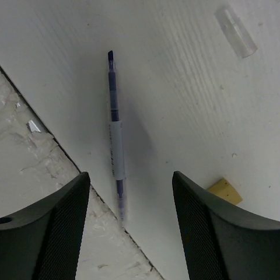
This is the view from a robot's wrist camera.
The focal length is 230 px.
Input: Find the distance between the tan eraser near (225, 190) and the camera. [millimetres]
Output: 187 mm
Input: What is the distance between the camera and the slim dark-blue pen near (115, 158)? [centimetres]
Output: 17.6 cm
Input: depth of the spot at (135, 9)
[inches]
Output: 5.5 in
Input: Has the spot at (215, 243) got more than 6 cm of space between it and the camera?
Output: yes
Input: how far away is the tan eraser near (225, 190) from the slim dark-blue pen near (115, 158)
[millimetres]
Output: 93 mm
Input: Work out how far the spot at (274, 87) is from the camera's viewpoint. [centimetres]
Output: 16.6 cm
